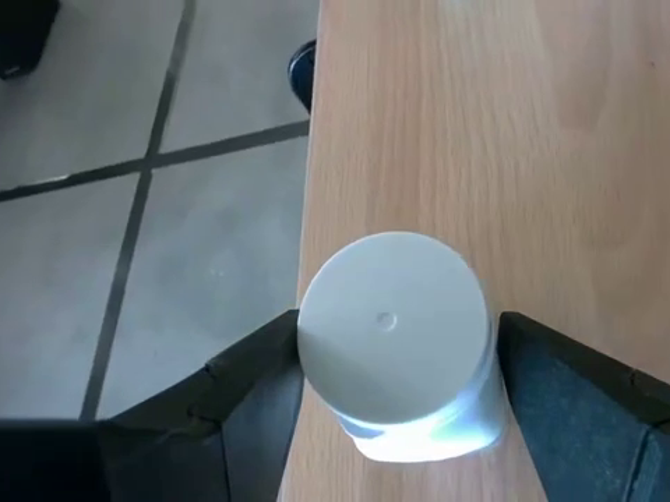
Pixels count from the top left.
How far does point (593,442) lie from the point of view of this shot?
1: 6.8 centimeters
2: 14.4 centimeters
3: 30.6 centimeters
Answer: 1
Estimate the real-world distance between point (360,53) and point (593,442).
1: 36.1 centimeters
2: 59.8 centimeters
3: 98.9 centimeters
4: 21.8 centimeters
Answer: 4
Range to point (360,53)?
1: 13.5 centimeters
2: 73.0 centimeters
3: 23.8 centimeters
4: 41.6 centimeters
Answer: 3
